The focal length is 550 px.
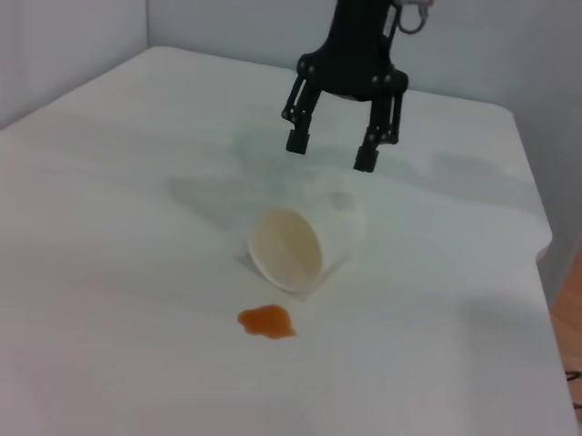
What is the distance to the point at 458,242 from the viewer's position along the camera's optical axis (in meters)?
0.526

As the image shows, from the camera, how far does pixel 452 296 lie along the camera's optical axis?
17.87 inches

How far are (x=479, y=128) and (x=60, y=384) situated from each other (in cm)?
65.9

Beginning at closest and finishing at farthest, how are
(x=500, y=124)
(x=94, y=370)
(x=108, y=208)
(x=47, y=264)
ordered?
(x=94, y=370)
(x=47, y=264)
(x=108, y=208)
(x=500, y=124)

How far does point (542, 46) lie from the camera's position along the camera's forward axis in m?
0.829

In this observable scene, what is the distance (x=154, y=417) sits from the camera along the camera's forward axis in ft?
1.063

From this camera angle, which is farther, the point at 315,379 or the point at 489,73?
the point at 489,73

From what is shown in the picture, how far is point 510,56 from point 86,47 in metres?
0.620

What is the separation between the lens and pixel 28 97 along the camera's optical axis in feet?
2.207

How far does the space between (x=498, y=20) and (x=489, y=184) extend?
12.81 inches

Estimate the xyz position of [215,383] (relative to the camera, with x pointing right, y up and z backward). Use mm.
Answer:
(-43, -103, -350)

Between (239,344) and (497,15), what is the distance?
681mm

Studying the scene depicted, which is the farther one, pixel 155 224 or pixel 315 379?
pixel 155 224

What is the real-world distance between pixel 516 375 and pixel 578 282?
1595 millimetres

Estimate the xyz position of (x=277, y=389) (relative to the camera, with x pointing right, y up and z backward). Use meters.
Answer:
(-0.005, -0.107, -0.352)

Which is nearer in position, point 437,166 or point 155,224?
point 155,224

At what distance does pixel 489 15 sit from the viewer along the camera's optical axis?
826mm

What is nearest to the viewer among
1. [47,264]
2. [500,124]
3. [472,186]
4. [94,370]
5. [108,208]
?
[94,370]

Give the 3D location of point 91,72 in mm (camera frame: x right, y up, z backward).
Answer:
(-277, 213, -800)

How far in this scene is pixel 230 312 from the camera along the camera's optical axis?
40.7 centimetres

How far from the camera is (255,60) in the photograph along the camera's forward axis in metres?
0.938

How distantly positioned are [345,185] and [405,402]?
29.0 cm

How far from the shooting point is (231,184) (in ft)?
1.879
